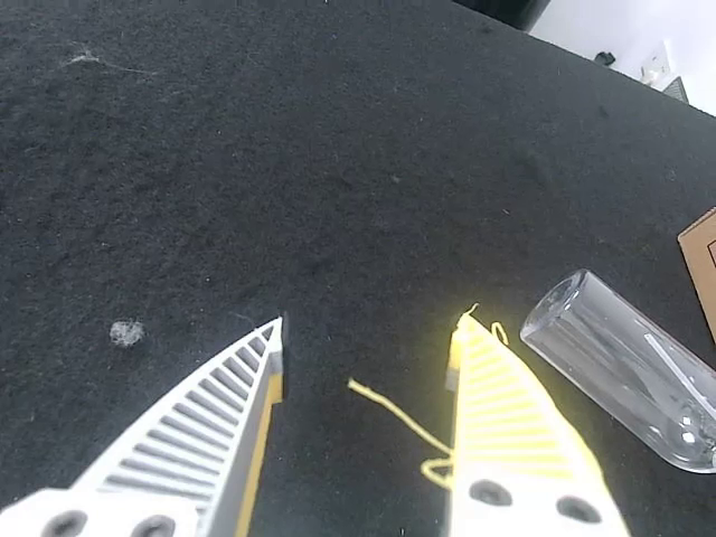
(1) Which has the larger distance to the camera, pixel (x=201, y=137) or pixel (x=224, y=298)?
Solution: Pixel (x=201, y=137).
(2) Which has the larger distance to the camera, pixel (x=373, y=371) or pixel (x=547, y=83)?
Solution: Pixel (x=547, y=83).
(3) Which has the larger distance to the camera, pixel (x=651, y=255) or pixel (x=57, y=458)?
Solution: Pixel (x=651, y=255).
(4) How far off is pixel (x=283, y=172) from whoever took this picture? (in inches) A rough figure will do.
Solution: 10 inches.
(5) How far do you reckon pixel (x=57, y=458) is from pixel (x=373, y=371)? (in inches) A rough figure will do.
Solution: 5 inches.
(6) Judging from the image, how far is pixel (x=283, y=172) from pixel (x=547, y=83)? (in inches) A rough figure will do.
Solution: 9 inches.
